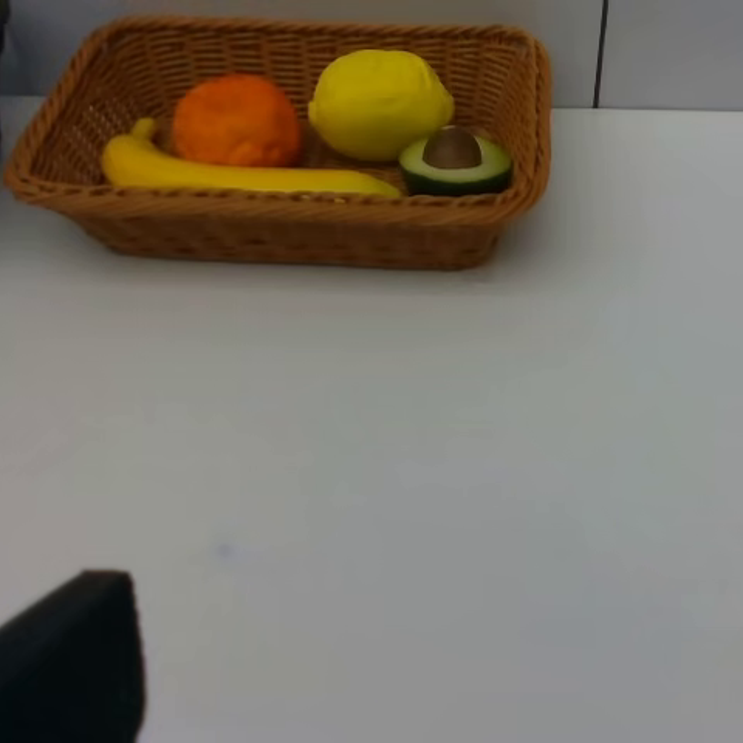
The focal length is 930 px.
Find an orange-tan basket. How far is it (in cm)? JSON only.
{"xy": [268, 239], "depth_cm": 52.4}
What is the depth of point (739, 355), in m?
0.50
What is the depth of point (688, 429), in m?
0.47
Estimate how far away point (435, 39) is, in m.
0.61
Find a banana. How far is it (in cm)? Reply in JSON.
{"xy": [237, 174], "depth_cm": 54.5}
